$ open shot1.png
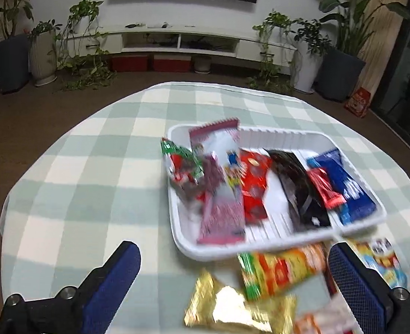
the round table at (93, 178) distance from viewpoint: 0.29 metres
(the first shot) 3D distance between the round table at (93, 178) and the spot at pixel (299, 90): 2.37 metres
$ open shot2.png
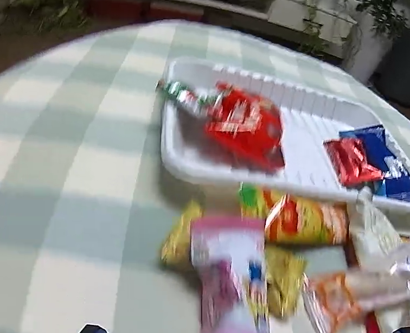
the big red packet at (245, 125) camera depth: 0.31 metres
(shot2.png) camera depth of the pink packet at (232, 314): 0.17 metres
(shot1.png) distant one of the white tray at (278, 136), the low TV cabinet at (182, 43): the low TV cabinet
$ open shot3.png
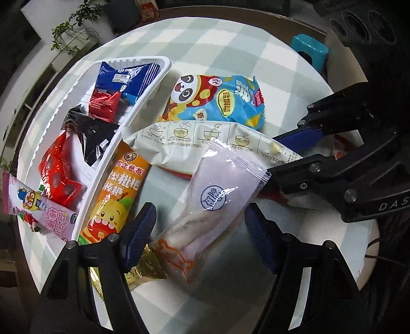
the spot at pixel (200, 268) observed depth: 0.12 metres
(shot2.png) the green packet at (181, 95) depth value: 0.31 metres
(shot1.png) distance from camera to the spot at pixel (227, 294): 0.18 metres
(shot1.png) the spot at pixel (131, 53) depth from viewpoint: 1.94 metres
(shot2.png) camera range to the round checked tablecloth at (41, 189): 0.25 metres
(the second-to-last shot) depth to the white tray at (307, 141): 0.40 metres
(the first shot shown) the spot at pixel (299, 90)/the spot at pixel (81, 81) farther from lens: the spot at pixel (299, 90)
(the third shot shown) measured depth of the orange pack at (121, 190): 0.13 metres
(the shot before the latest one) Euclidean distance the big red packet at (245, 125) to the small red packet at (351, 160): 0.14 metres
